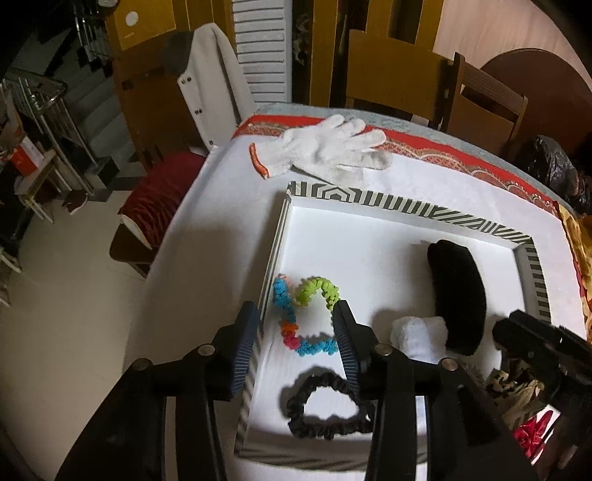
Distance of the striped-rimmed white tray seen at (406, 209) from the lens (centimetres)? Roughly 20.5cm.
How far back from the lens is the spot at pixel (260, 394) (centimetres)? About 14.6cm.
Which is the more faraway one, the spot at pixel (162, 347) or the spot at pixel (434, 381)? The spot at pixel (162, 347) is further.
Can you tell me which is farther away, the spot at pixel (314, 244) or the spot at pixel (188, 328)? The spot at pixel (314, 244) lies farther out.
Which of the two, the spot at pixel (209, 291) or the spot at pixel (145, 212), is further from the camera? The spot at pixel (145, 212) is more distant.
